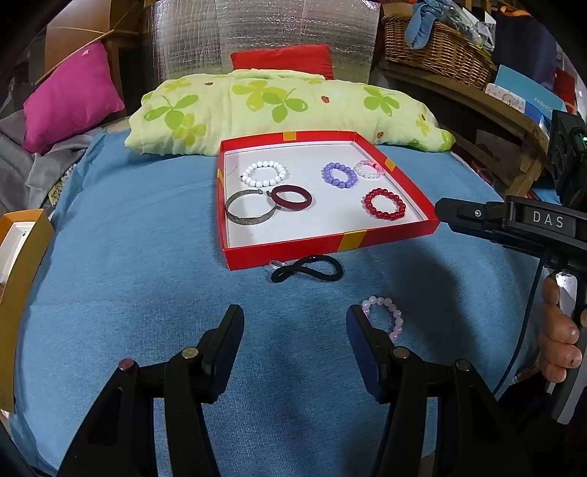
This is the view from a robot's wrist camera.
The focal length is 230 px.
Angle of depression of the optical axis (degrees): 47°
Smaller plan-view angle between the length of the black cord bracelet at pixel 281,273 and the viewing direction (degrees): 85°
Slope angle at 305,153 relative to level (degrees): 1°
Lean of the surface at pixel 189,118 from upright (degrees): 47°
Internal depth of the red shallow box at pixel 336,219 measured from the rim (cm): 2.4cm
